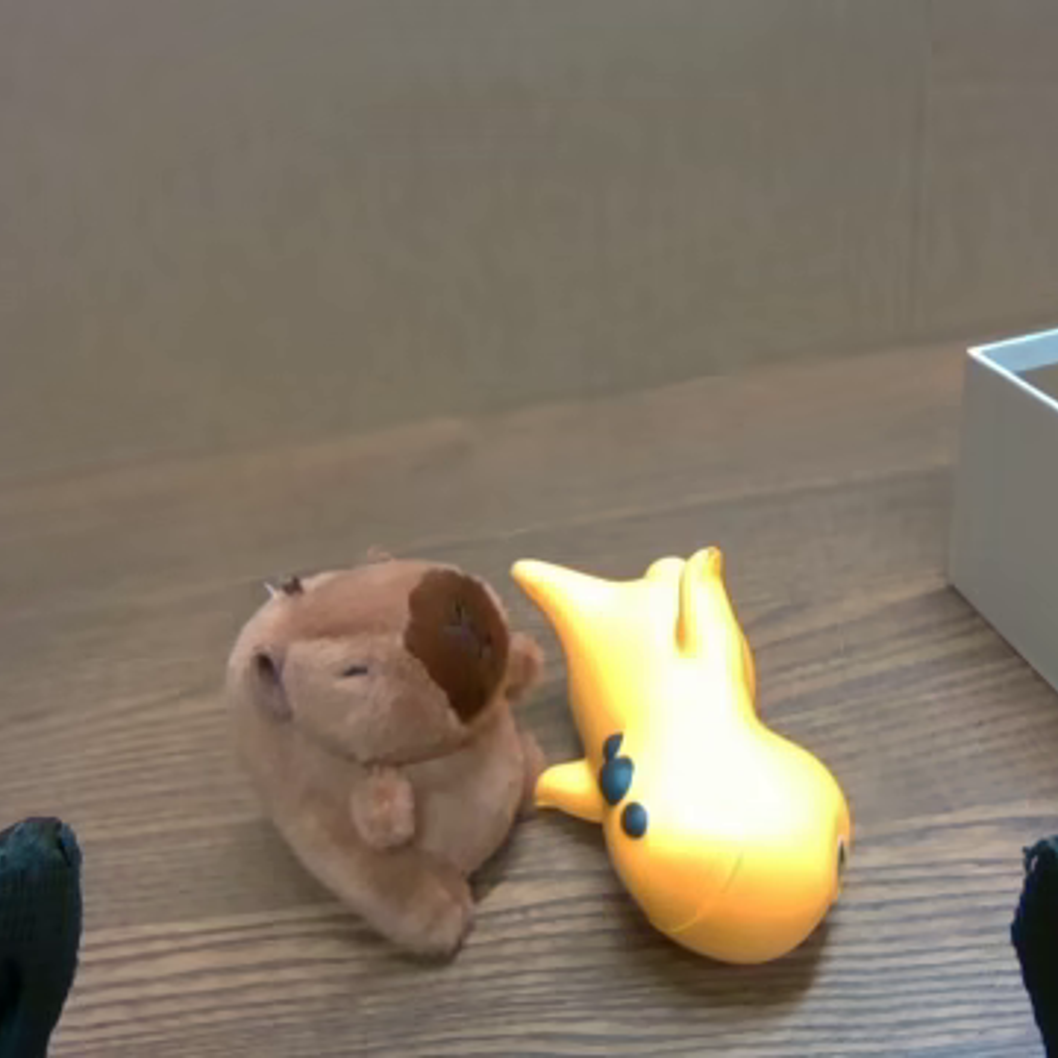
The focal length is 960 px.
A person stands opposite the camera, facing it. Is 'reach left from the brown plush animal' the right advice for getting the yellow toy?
Yes.

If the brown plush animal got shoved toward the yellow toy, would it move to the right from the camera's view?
Yes.

